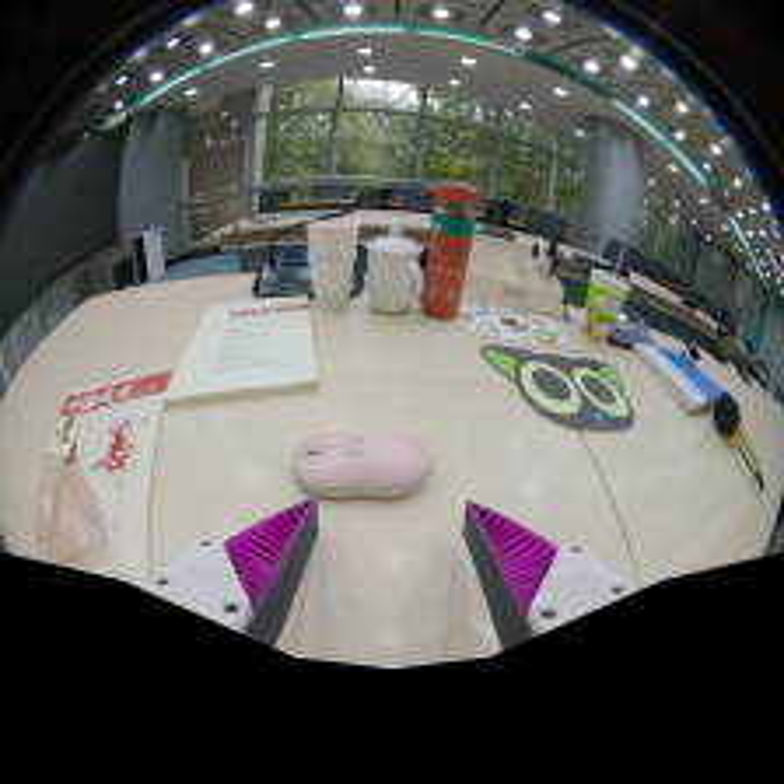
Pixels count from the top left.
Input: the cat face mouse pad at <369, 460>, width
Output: 51 millimetres
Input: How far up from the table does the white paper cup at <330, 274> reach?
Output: 94 millimetres
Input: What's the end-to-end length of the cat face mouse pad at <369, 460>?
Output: 104 millimetres
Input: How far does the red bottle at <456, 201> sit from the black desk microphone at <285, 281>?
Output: 329 millimetres
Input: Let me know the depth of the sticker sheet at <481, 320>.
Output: 496 millimetres
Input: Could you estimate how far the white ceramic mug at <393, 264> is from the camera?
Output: 417 millimetres
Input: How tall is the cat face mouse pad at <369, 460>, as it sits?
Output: 30 millimetres
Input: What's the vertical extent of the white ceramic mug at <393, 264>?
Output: 114 millimetres
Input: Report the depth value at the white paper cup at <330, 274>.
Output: 427 millimetres
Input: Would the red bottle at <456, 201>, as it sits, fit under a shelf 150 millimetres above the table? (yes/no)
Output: no
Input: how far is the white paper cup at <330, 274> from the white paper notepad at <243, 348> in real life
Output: 170 millimetres
